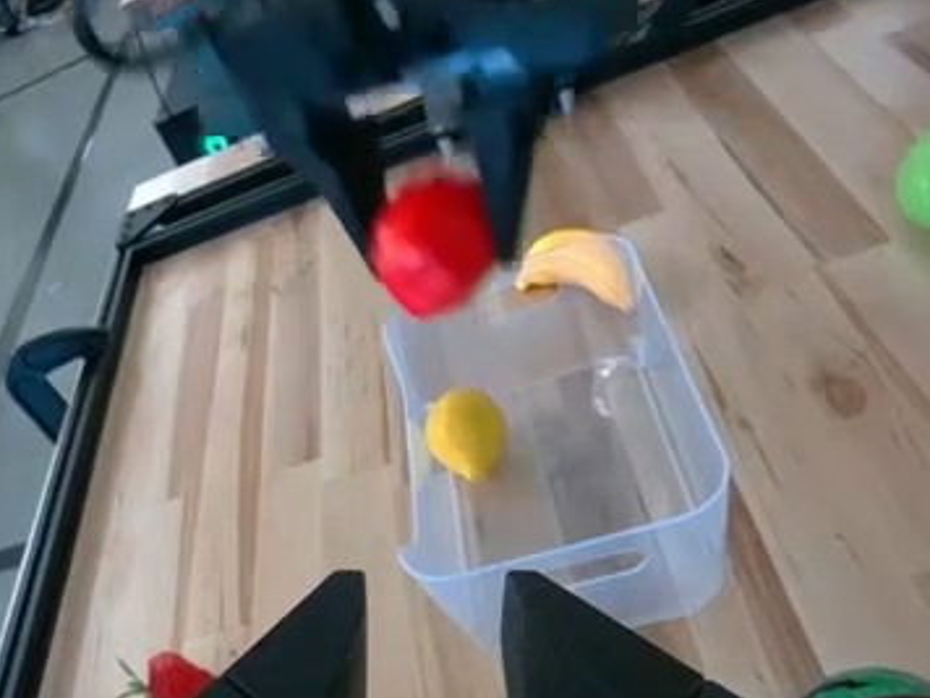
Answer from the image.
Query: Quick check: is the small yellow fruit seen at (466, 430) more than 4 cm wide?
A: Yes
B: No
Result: A
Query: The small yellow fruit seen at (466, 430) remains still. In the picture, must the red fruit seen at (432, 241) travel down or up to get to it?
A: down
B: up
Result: A
